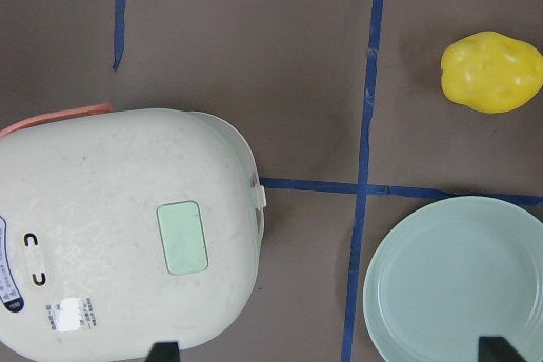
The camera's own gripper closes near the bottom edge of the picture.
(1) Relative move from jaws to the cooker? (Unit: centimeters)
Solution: left 12.4, up 0.7 and forward 14.1
